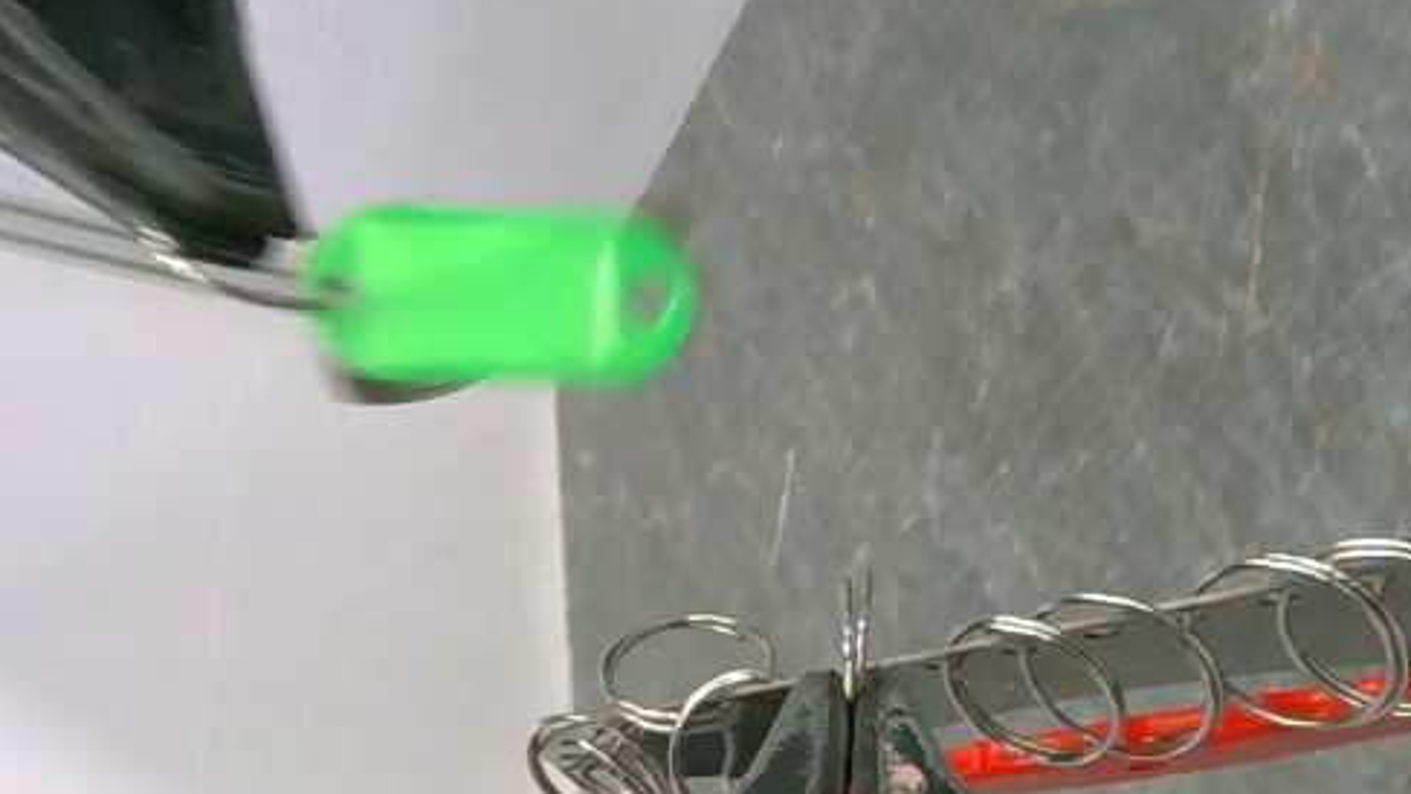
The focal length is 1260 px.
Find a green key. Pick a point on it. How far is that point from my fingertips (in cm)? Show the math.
Where the fingertips would meet: pixel (855, 703), depth ≈ 14.9 cm
Green key: pixel (470, 294), depth ≈ 15.1 cm
Forward = object depth - fingertip depth = 15.1 - 14.9 = 0.2 cm
Right of the fingertips ≈ -4.6 cm
Down from the fingertips ≈ -4.9 cm
Distance = √(forward² + right² + down²) = √(0.2² + (-4.6)² + (-4.9)²) = 6.7 cm
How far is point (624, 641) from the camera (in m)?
0.806
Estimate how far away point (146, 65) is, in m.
0.150
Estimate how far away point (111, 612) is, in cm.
80.4
